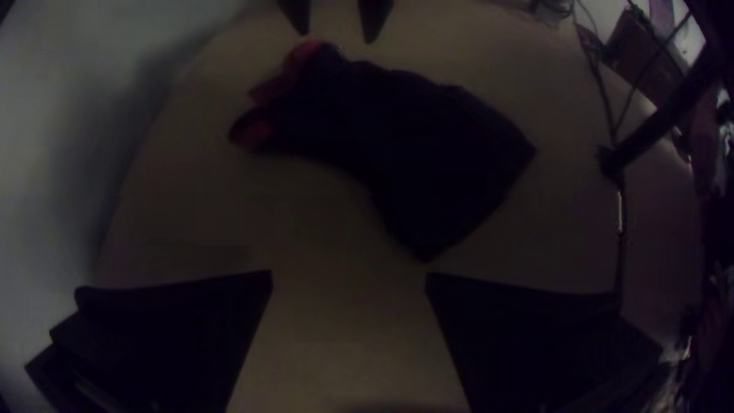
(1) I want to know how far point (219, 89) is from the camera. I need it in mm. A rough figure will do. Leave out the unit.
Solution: 366
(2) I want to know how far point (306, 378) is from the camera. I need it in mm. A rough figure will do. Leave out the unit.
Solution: 224
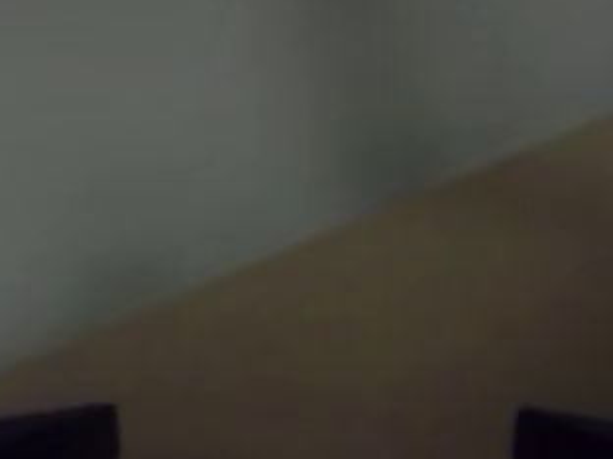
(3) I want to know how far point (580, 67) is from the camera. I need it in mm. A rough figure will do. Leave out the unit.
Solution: 743
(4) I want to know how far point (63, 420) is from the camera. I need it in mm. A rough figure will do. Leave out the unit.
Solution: 87
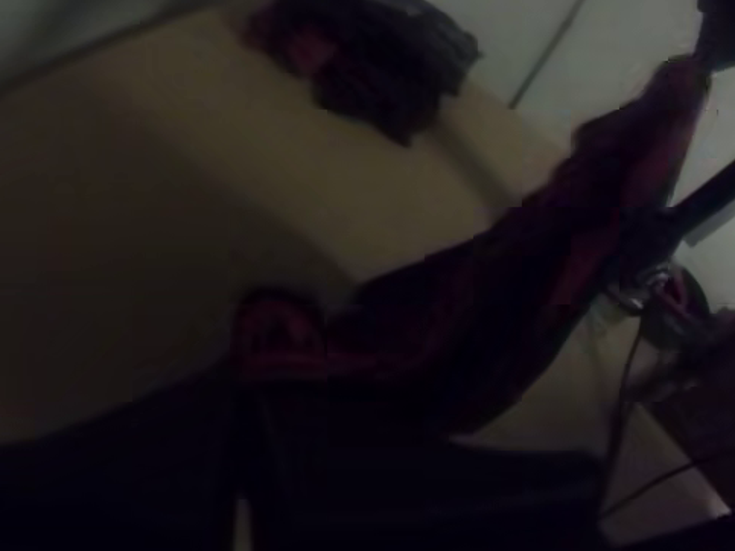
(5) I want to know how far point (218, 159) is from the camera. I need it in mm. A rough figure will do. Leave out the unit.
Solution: 515
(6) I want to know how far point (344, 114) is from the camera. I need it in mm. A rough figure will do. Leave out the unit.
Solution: 636
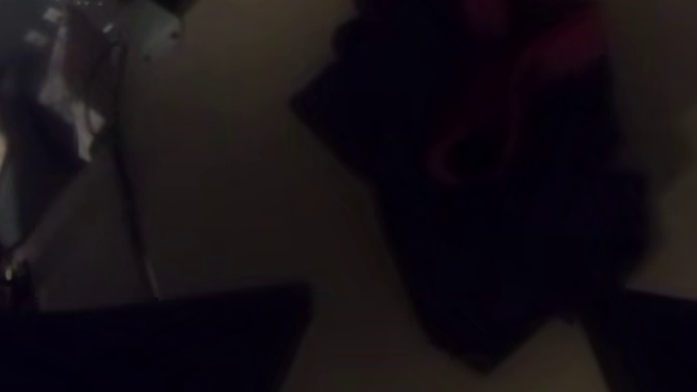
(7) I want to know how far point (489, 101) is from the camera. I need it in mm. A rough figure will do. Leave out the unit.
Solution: 221
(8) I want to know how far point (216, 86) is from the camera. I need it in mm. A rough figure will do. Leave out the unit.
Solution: 361
